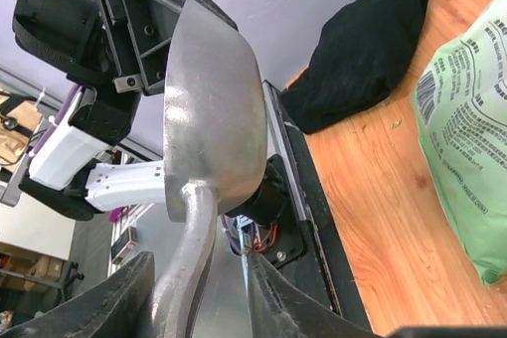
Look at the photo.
Q: Would you say the light green bag at [474, 98] is left or right of the gripper?
A: right
Q: How big is the sideways gap from the hand to the scoop at [214, 94], and which way, in cm?
A: 0.5cm right
Q: Would the gripper still be short of the scoop at [214, 94] after advancing 10cm in the direction it points? Return a boolean.
A: false
